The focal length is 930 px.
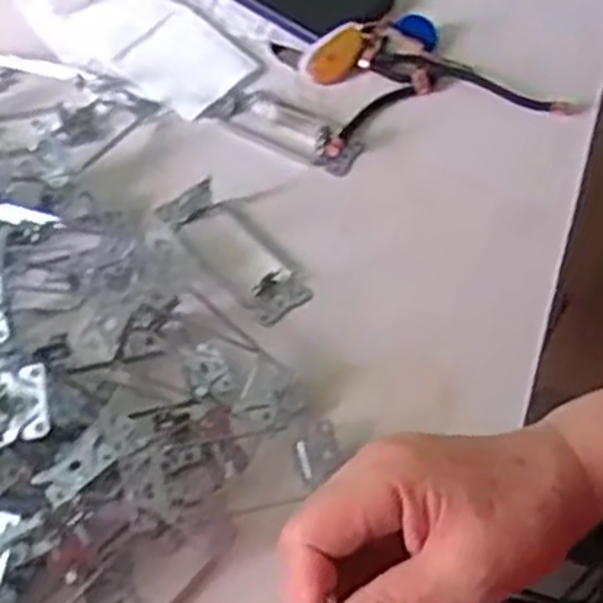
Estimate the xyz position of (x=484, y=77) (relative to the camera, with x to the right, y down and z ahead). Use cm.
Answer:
(11.6, -14.3, 59.2)

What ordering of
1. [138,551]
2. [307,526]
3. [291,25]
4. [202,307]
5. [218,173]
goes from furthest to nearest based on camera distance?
[291,25] → [218,173] → [202,307] → [138,551] → [307,526]

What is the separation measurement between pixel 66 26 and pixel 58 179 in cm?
14.9

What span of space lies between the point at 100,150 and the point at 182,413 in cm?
20.1

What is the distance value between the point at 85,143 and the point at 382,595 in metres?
0.34

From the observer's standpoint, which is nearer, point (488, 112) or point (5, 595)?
point (5, 595)

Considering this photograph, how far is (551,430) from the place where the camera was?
1.325 feet

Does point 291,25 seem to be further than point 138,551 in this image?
Yes

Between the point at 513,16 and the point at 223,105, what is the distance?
0.24 meters

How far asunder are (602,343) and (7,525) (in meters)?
0.83

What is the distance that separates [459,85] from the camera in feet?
1.93

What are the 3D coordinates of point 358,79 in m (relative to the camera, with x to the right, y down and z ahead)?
(0.036, -0.144, 0.596)

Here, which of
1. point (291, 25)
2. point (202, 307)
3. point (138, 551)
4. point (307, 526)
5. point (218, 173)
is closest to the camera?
point (307, 526)

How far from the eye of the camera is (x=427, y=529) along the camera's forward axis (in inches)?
14.79

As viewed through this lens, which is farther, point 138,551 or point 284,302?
point 284,302

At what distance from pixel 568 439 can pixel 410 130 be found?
0.826 feet

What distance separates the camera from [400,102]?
22.98 inches

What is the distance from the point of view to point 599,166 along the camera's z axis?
0.92 m

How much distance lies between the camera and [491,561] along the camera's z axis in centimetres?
36.6

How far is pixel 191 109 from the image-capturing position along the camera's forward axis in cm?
58.5

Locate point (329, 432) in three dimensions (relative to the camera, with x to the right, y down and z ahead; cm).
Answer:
(1.3, 6.2, 44.9)

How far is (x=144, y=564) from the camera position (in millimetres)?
420

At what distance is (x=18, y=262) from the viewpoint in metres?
0.49
